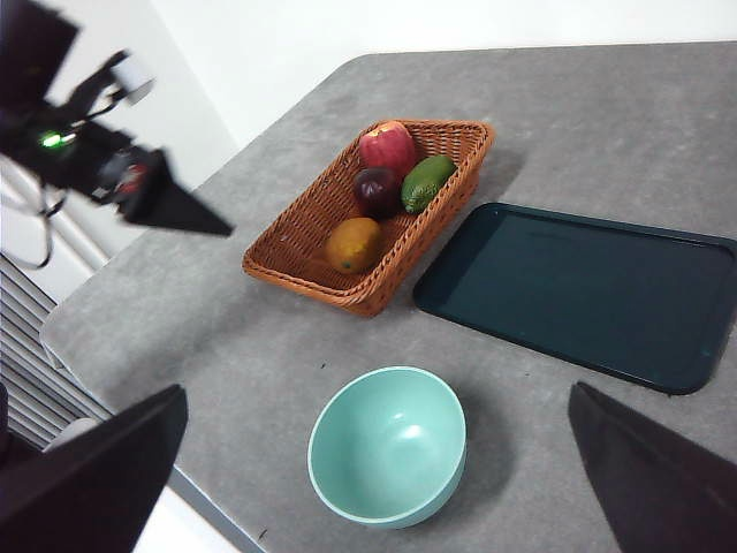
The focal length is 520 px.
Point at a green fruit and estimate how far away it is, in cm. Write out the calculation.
Location: (426, 179)
Edge pixels: (404, 206), (445, 156)
Size in pixels = √((445 − 404)² + (206 − 156)²) = 65 px
Physical size ≈ 7.4 cm
Distance from the camera = focal length × physical size / size in pixels = 520 × 7.4 / 65 = 59.2 cm
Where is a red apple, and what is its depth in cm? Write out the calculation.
Location: (387, 146)
Edge pixels: (368, 166), (411, 138)
Size in pixels = √((411 − 368)² + (166 − 138)²) = 51 px
Physical size ≈ 6.4 cm
Distance from the camera = focal length × physical size / size in pixels = 520 × 6.4 / 51 = 65.3 cm
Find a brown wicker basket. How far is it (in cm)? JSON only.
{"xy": [285, 258], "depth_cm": 61.4}
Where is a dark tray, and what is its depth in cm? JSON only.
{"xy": [630, 302], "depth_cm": 44.5}
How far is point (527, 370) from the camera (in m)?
0.438
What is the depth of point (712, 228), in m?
0.474
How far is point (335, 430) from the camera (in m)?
0.407
